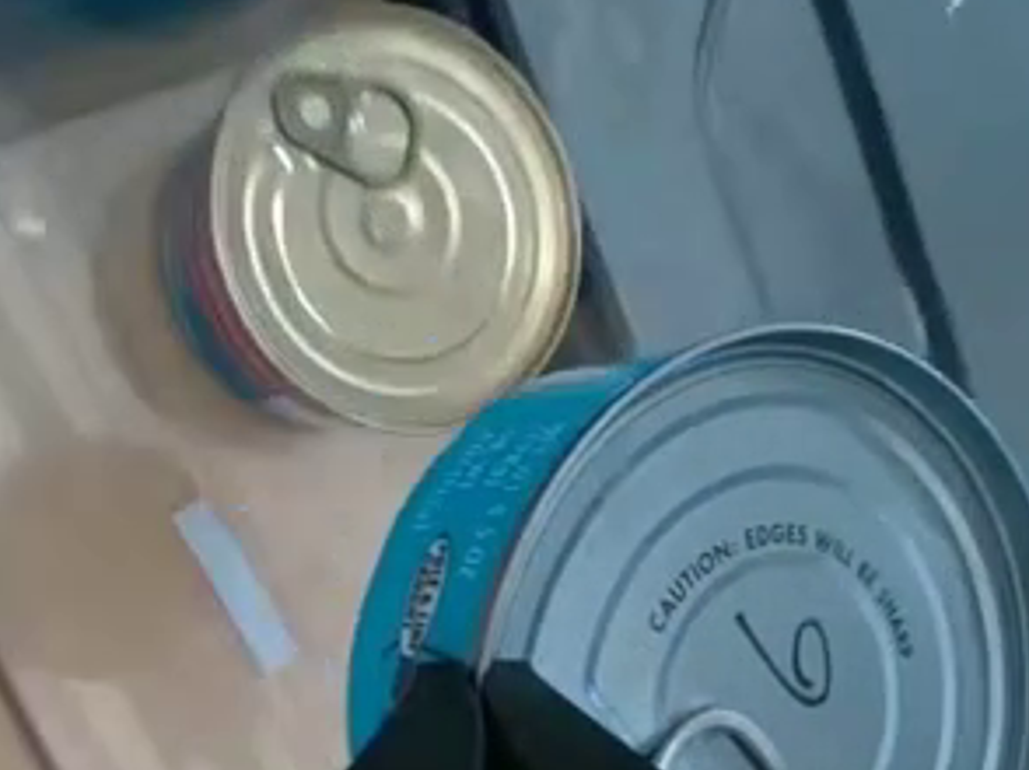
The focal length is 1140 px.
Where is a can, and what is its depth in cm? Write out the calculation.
Position in the image: (369, 222)
Edge pixels: (196, 348), (546, 122)
Size in pixels = sqrt((546 - 196)^2 + (348 - 122)^2) = 417 px
True size: about 9.1 cm
Distance = focal length * true size / size in pixels = 1140 * 9.1 / 417 = 24.9 cm
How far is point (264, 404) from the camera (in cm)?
25.9
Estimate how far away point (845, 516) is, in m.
0.138
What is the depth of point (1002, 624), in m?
0.148
